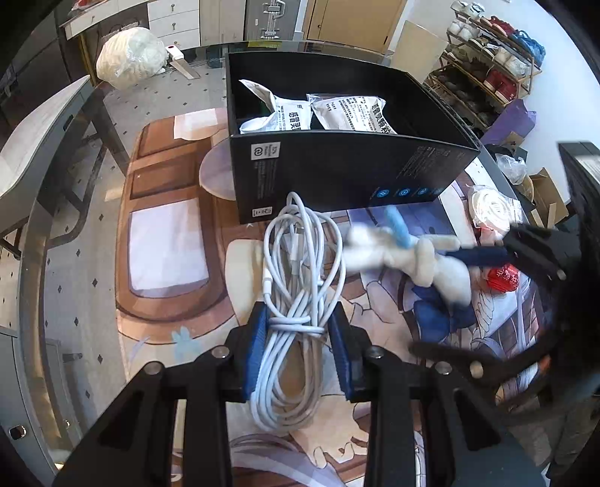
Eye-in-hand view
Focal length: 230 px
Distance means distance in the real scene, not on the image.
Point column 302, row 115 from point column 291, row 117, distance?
1.0 centimeters
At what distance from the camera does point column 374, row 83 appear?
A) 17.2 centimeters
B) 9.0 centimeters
A)
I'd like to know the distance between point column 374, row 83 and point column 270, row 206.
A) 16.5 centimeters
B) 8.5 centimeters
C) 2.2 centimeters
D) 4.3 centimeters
A)
